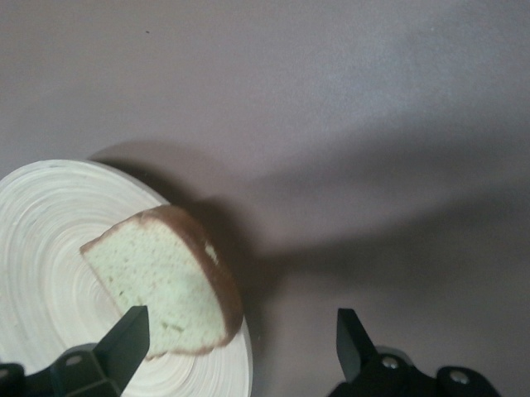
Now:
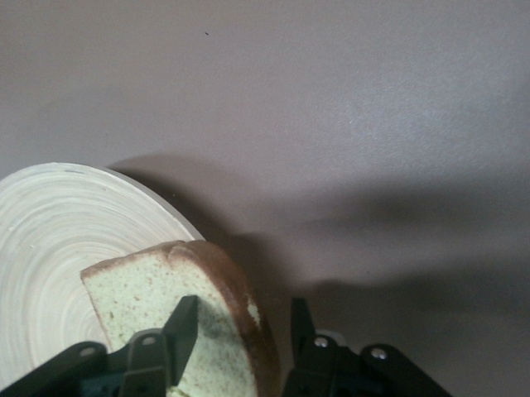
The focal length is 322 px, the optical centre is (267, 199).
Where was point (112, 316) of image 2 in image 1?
[111, 279]
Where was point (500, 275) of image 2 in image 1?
[400, 198]
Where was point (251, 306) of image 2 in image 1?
[208, 247]
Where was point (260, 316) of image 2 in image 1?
[216, 253]
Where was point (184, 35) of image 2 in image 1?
[128, 35]
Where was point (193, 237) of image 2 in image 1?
[160, 203]
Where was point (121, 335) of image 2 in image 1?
[121, 293]
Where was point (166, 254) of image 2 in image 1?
[139, 218]
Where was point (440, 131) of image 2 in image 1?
[340, 90]
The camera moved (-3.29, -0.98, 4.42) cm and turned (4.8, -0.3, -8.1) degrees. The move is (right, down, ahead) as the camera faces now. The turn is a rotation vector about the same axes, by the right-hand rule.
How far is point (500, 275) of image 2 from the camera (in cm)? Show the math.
Match in image 1: (400, 198)
Lens distortion: small
Corrected for the turn = (400, 198) rotated by (-4.8, 0.3, 8.1) degrees = (400, 244)
Shift in x = 400 - 500 = -100 px
Pixels from centre = 400 - 267 = 133 px
Depth = (focal length · move right - pixels from centre · move ahead) / shift = (322 · (-3.29) - 133 · 4.42) / (-100) = (-1059.38 - 587.86) / (-100) = -1647.24 / (-100) = 16.5 cm
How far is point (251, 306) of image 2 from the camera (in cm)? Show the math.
Match in image 1: (208, 247)
Lens distortion: small
Corrected for the turn = (208, 247) rotated by (-4.8, 0.3, 8.1) degrees = (201, 266)
Shift in x = 201 - 251 = -50 px
Pixels from centre = 201 - 267 = -66 px
Depth = (focal length · move right - pixels from centre · move ahead) / shift = (322 · (-3.29) - (-66) · 4.42) / (-50) = (-1059.38 - (-291.72)) / (-50) = -767.66 / (-50) = 15.4 cm
